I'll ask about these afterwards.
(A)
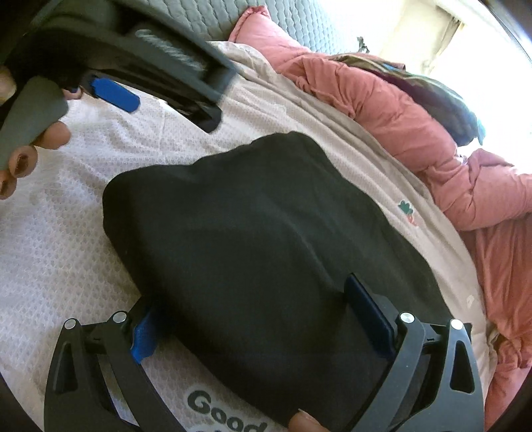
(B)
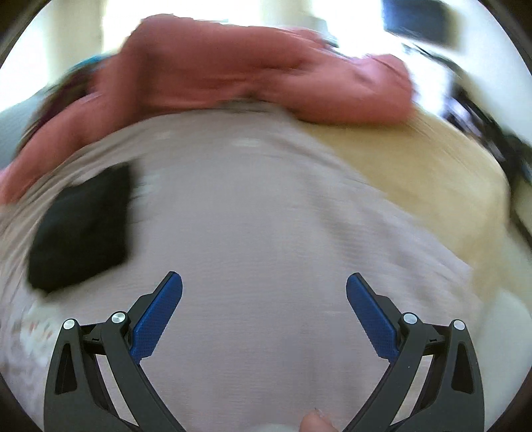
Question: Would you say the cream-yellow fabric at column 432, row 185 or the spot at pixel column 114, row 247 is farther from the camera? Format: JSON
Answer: {"value": "cream-yellow fabric at column 432, row 185"}

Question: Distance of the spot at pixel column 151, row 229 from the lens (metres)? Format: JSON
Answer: {"value_m": 0.220}

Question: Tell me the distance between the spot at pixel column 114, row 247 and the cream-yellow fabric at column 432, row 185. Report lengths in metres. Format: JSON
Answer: {"value_m": 0.465}

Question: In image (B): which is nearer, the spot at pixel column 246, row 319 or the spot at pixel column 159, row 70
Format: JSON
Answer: {"value": "spot at pixel column 246, row 319"}

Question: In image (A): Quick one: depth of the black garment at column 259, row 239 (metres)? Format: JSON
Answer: {"value_m": 0.107}

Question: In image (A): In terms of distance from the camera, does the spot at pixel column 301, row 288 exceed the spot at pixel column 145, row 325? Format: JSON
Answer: {"value": true}

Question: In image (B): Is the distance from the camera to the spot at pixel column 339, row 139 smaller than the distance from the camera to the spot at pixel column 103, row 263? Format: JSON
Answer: {"value": false}

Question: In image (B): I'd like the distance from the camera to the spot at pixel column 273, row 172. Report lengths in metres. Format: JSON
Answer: {"value_m": 0.280}

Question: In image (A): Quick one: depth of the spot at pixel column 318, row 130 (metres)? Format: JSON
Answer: {"value_m": 0.351}

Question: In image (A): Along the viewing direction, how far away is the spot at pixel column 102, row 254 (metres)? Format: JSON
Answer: {"value_m": 0.083}

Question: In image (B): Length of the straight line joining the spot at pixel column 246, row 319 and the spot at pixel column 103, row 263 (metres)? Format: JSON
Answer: {"value_m": 0.173}

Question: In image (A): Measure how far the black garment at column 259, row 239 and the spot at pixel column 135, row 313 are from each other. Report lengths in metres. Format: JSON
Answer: {"value_m": 0.072}

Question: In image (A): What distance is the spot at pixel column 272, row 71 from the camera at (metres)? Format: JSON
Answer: {"value_m": 0.439}

